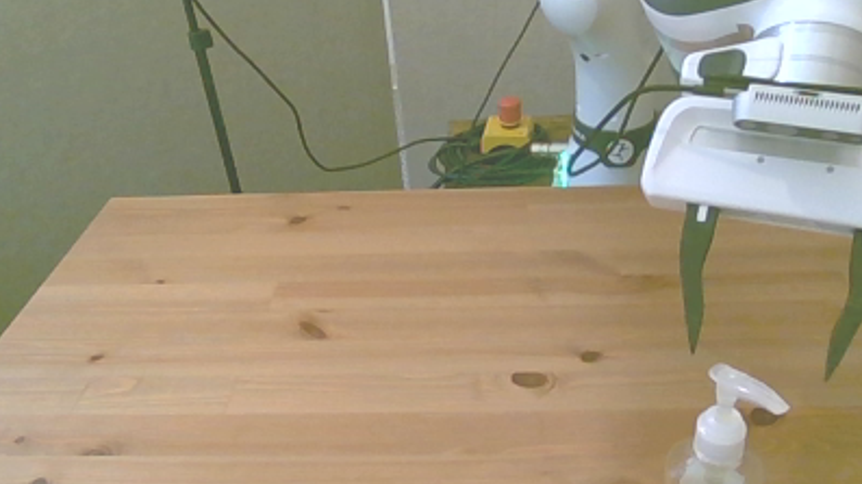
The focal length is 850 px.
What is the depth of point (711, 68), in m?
0.58
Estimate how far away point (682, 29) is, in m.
0.62
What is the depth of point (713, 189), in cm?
57.7
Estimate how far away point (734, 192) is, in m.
0.57
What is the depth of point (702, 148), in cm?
58.5
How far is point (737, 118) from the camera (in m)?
0.58
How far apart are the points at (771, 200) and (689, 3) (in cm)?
15.1
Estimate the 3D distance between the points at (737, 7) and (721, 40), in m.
0.04
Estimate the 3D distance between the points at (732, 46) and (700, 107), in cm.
8.7
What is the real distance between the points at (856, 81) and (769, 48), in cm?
5.9
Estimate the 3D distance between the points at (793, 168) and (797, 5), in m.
0.11
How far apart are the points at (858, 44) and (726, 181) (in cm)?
12.0
